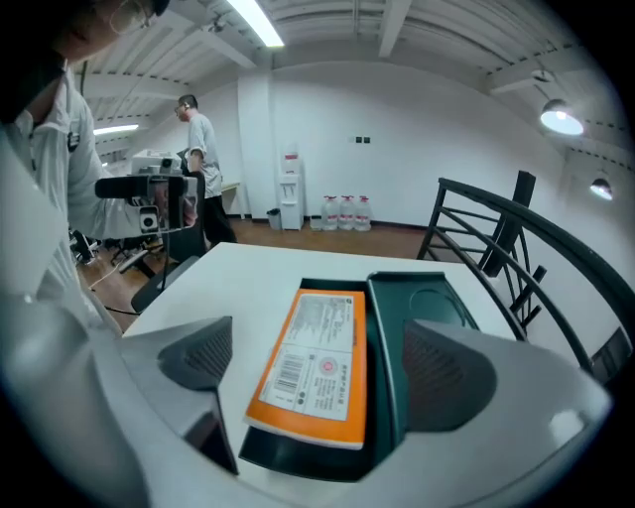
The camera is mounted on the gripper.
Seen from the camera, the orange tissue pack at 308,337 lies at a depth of 0.15 m.
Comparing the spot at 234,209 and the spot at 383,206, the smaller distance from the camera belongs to the spot at 383,206.
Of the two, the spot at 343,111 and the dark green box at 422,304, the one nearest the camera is the dark green box at 422,304.
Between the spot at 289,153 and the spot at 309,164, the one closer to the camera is the spot at 289,153.
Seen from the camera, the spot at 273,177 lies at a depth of 2.37 m.
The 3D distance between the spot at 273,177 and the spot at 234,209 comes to 1.31 m.
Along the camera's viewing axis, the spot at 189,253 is 0.76 m out.
